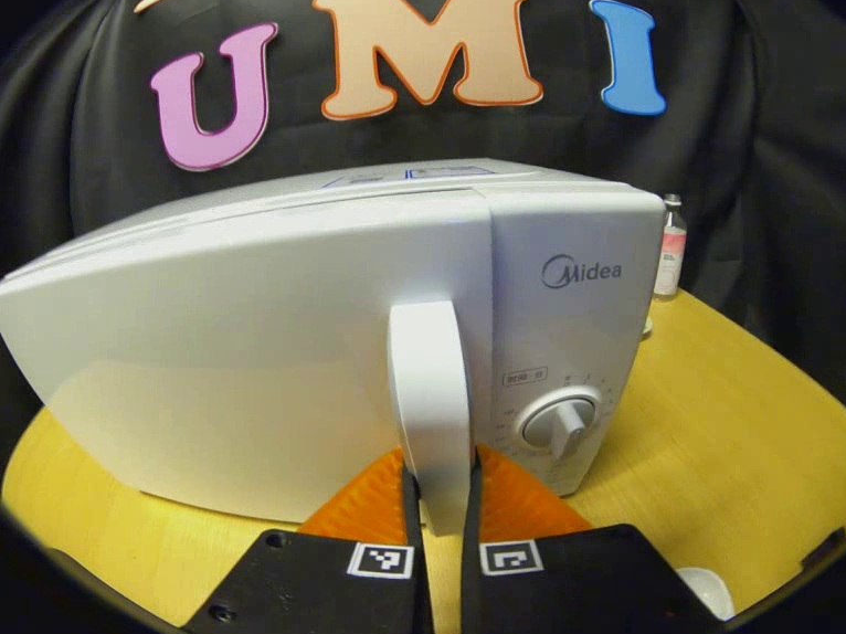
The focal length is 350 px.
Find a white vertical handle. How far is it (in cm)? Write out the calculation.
Pixel: (429, 402)
Edges: (397, 422), (470, 413)
Apparent size = sqrt((470 - 397)**2 + (422 - 413)**2) = 74 px
Actual size ~ 2.1 cm
Depth = focal length * actual size / apparent size = 350 * 2.1 / 74 = 9.9 cm
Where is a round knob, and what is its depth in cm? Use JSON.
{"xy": [552, 430], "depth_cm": 14.4}
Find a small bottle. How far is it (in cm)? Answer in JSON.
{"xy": [675, 229], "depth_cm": 42.5}
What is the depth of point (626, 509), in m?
0.194
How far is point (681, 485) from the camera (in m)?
0.198
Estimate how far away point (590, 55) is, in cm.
42.4
